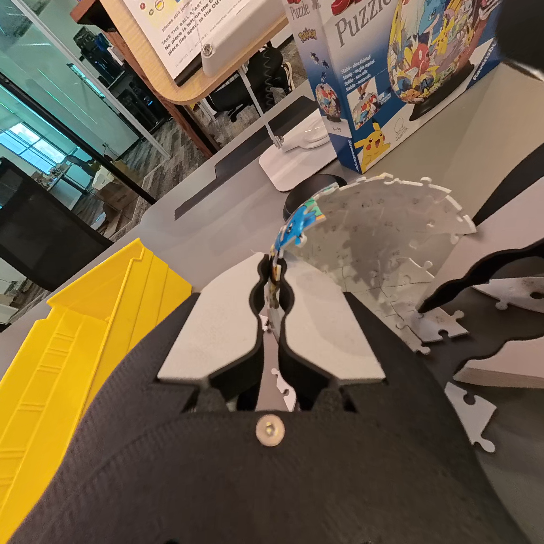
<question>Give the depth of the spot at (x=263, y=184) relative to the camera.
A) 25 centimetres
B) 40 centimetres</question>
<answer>B)</answer>
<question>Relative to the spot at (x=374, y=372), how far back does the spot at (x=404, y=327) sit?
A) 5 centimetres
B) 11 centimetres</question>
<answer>B)</answer>
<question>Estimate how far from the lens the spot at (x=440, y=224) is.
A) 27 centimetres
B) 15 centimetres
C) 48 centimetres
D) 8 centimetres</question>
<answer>B)</answer>
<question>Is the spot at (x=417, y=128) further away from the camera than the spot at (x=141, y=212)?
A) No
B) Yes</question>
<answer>A)</answer>
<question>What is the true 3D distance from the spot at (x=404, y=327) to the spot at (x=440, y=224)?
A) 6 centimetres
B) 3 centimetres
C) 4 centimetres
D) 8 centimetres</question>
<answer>D)</answer>
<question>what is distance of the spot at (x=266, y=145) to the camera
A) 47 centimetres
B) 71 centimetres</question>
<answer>A)</answer>
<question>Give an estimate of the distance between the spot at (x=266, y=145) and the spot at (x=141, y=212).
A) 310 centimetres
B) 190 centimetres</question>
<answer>A)</answer>
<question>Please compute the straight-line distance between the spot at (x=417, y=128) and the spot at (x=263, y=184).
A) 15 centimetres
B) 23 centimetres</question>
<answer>B)</answer>
